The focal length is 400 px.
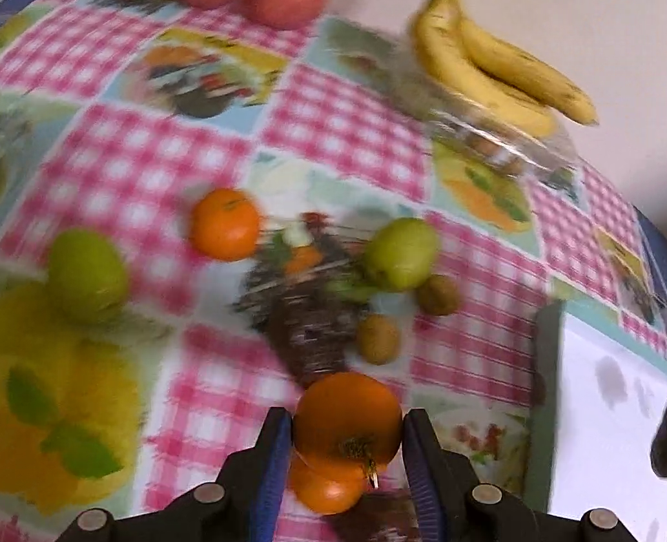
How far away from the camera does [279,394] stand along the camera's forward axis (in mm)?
182

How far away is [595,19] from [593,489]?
468 mm

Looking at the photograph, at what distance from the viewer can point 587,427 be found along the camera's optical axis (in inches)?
9.51

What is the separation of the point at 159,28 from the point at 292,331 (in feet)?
0.94

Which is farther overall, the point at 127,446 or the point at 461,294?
the point at 461,294

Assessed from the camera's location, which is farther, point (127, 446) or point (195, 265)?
point (195, 265)

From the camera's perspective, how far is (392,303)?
23.0 cm

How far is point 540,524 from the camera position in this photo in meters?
0.06

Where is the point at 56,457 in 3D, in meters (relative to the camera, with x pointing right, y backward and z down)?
(-0.124, -0.129, 0.078)

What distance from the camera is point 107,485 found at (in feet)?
0.44

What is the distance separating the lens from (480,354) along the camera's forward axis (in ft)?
0.78

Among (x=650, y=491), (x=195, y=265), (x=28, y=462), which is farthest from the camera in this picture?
(x=650, y=491)

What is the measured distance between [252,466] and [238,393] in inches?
3.99

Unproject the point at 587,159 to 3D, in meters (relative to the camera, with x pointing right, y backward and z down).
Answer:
(0.349, -0.454, -0.164)

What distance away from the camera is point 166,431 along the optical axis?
15.5 cm

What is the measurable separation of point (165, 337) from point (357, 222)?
0.13 metres

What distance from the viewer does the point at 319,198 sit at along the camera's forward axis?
9.52 inches

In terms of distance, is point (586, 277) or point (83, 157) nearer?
point (83, 157)

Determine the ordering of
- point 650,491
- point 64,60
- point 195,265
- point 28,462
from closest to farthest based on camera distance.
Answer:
point 28,462 < point 195,265 < point 64,60 < point 650,491

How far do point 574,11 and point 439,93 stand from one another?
0.24 m

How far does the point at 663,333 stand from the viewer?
0.35 metres

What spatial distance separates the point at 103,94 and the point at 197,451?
233mm

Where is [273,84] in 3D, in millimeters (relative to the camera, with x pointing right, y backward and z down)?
(-45, -274, -141)
